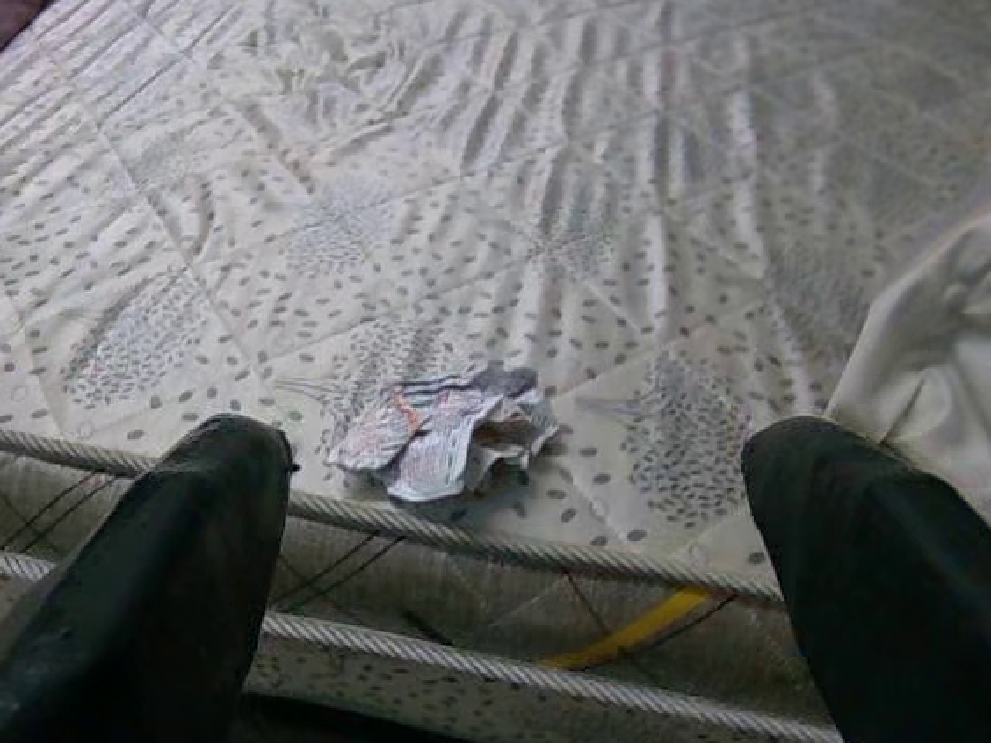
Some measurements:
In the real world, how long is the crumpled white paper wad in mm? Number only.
107
